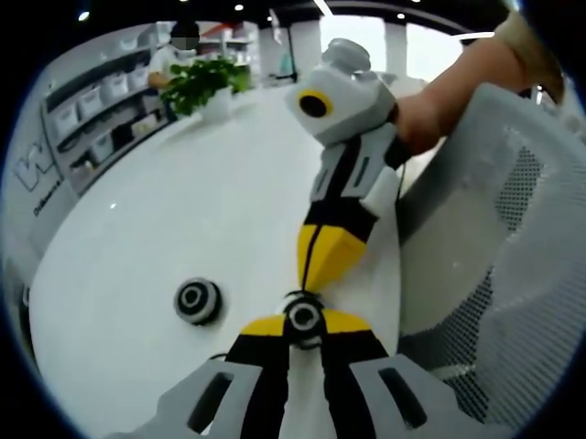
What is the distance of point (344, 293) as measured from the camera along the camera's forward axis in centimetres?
15.1

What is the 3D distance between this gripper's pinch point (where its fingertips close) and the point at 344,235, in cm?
5.7

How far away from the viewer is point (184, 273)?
6.88 inches

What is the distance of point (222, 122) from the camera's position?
60.9 cm

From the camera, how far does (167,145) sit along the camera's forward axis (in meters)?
0.544

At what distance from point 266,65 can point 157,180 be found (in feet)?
16.107

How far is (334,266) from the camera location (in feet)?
0.397

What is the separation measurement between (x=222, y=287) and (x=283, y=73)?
203.4 centimetres

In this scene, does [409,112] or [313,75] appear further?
[409,112]

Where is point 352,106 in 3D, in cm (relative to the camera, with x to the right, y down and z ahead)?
(3.8, -8.4, 11.7)

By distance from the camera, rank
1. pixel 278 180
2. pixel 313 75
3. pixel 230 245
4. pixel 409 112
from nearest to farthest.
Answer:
1. pixel 313 75
2. pixel 409 112
3. pixel 230 245
4. pixel 278 180

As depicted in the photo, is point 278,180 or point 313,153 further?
point 313,153

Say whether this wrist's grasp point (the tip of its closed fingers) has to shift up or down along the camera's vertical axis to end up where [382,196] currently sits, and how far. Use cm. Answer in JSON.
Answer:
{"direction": "up", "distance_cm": 7.6}

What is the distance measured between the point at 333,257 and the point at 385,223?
109 mm

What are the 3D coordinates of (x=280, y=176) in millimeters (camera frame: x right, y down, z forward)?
(-28, -69, 280)

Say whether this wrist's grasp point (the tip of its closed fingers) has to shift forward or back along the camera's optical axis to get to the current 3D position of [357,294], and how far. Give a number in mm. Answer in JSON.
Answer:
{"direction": "forward", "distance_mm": 32}

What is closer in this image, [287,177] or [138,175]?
[287,177]

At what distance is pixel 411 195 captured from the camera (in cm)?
20.5

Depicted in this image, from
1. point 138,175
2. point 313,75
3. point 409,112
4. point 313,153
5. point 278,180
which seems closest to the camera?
point 313,75

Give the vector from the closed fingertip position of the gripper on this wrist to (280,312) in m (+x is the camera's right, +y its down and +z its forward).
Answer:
(-0.017, 0.004, 0.013)

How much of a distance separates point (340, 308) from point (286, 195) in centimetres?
15.7

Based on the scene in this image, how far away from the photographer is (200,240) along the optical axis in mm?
206

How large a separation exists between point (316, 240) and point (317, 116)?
9.6 cm

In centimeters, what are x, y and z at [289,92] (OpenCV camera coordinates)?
(-0.8, -10.7, 13.2)

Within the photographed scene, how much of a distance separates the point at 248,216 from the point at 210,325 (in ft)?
0.431

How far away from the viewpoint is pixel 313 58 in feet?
11.046

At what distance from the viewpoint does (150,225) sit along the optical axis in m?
0.238
